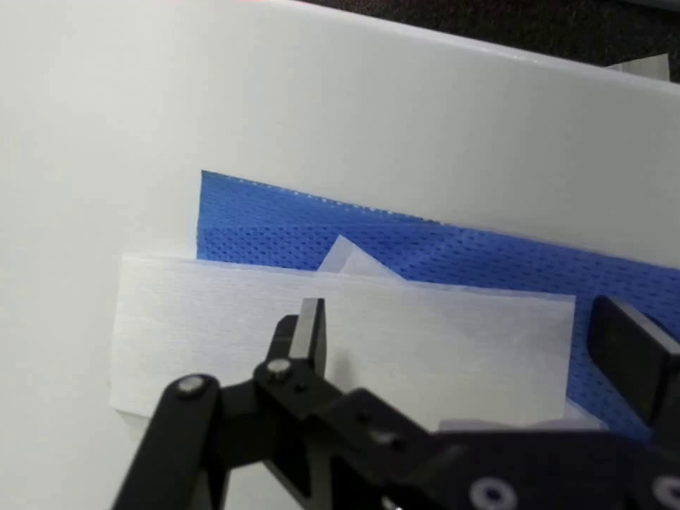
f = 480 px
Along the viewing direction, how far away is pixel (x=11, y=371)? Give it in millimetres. 314 millimetres
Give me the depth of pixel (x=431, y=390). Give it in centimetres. 17.9 centimetres
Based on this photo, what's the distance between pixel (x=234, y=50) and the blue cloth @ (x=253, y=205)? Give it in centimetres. 6.4 centimetres
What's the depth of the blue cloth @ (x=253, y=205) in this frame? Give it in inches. 8.3 inches
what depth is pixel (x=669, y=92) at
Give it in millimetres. 141 millimetres
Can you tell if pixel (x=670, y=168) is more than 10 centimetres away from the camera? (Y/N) Y
